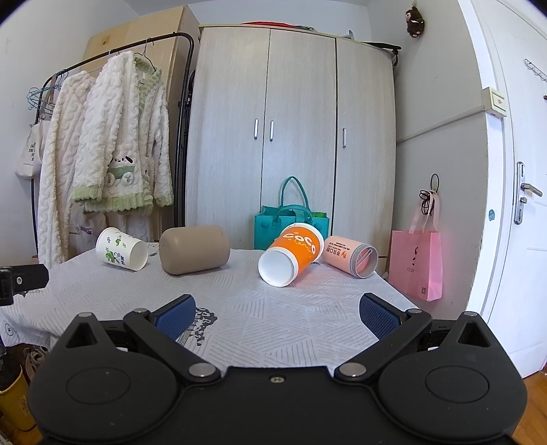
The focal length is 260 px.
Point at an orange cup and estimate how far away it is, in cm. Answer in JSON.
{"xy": [292, 254], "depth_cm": 37.1}
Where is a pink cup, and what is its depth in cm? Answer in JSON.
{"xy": [350, 256], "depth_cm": 42.2}
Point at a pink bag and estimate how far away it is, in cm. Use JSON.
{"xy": [416, 263], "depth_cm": 89.4}
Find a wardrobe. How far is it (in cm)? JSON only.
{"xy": [291, 136], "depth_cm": 110.6}
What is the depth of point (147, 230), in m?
1.106
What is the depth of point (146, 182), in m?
0.891
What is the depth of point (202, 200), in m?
1.115
